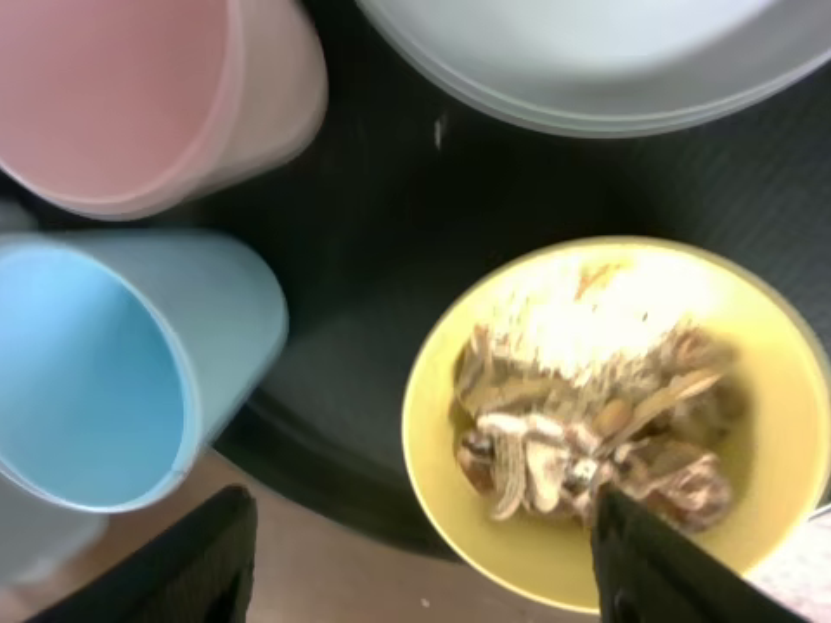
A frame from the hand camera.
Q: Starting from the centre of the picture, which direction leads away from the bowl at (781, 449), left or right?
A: left
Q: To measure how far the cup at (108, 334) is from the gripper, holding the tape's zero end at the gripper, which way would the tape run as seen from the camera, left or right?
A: left
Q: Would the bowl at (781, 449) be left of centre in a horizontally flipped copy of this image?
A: yes
